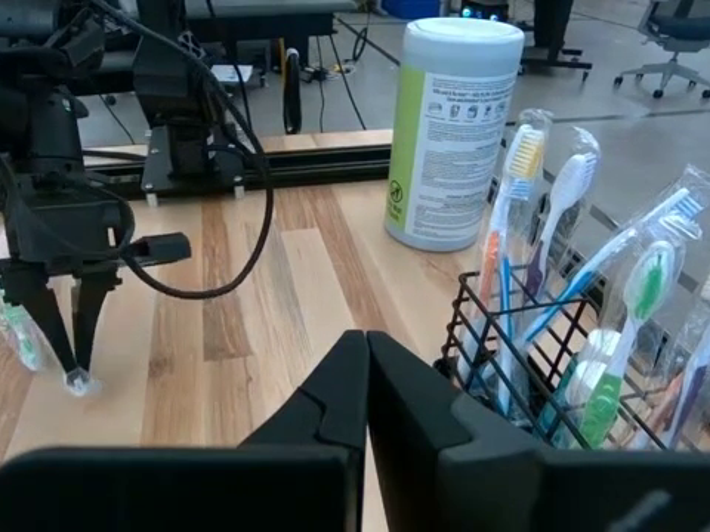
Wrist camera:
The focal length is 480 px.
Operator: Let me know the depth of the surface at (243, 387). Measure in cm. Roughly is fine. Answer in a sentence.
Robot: From where the picture was taken, the surface at (243, 387) is about 36cm away.
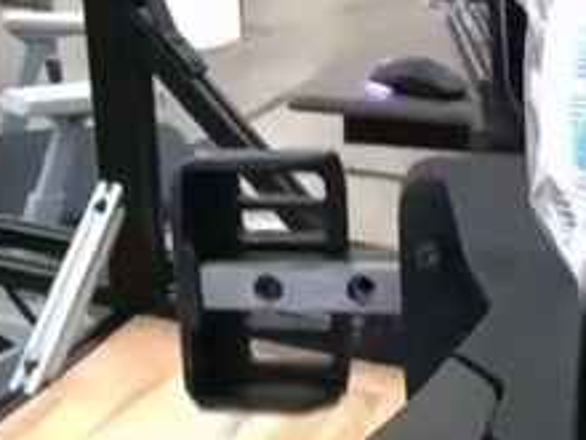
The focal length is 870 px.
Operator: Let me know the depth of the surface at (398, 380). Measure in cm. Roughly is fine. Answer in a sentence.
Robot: From where the picture was taken, the surface at (398, 380) is about 61cm away.
